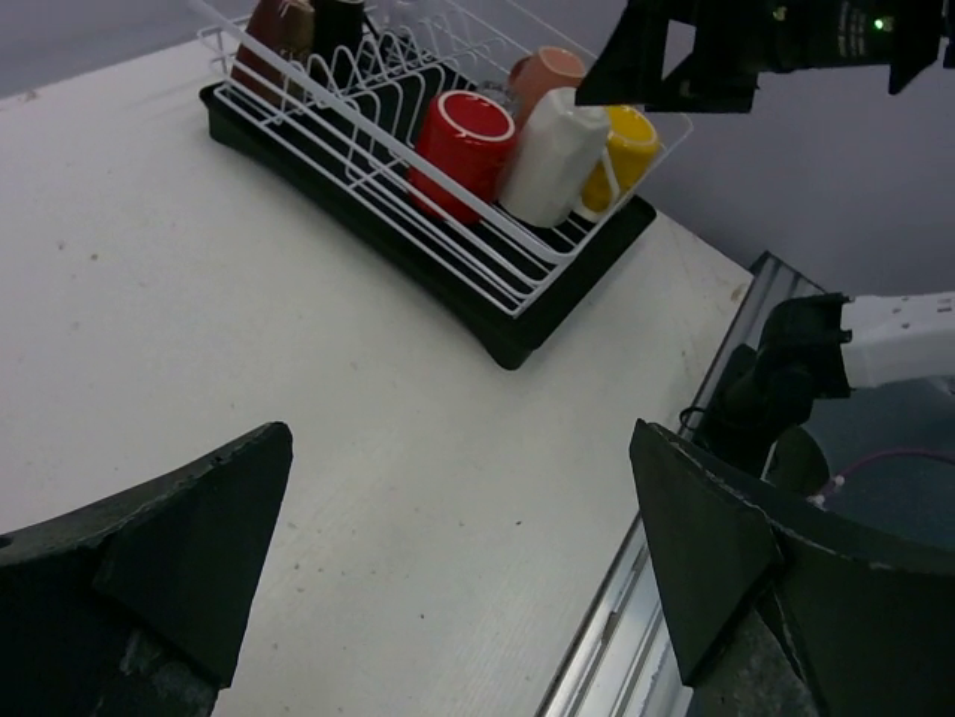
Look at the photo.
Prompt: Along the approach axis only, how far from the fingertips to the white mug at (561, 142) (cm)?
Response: 40.8 cm

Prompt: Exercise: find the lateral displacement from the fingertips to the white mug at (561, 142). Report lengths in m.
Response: 0.078 m to the right

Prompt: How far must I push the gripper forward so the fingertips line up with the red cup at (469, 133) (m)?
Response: 0.384 m

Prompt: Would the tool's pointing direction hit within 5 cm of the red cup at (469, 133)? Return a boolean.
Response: false

